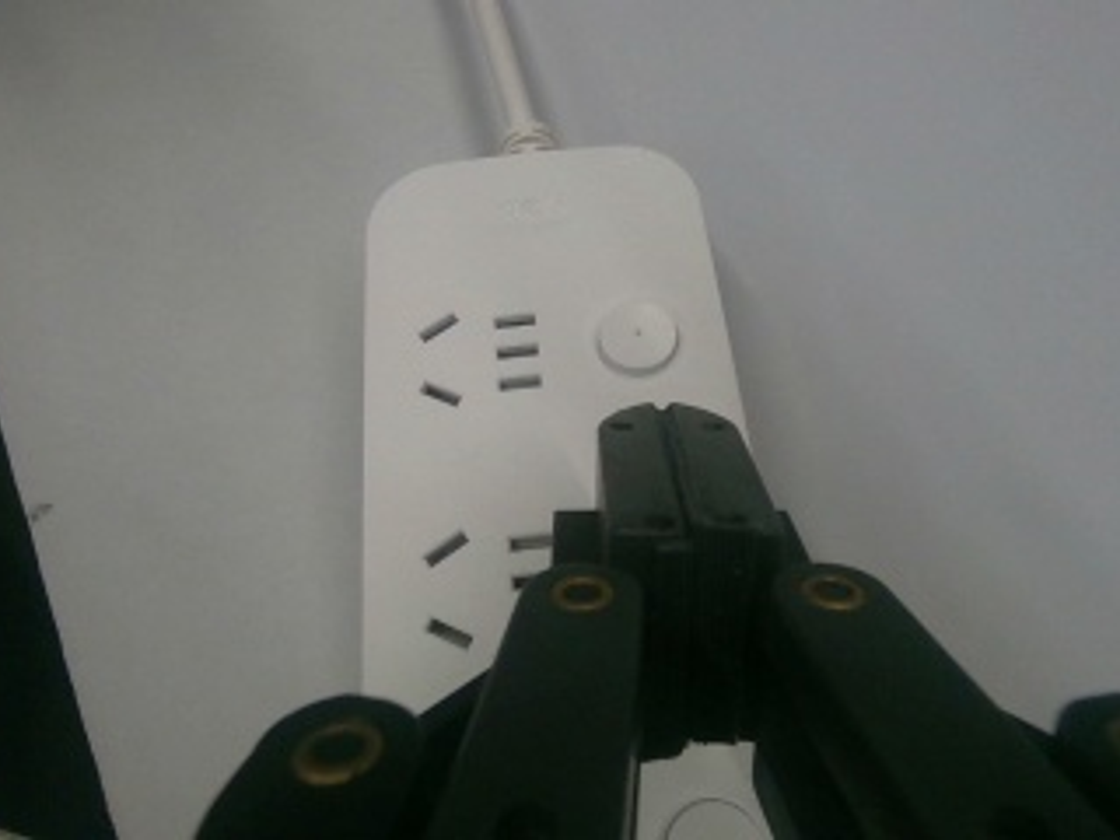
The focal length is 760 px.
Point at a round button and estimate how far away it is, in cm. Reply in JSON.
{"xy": [635, 334], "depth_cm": 13.9}
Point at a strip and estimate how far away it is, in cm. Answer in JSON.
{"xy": [540, 351], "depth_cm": 14.0}
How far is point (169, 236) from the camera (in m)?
0.191
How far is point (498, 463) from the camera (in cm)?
13.2
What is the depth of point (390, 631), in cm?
12.2
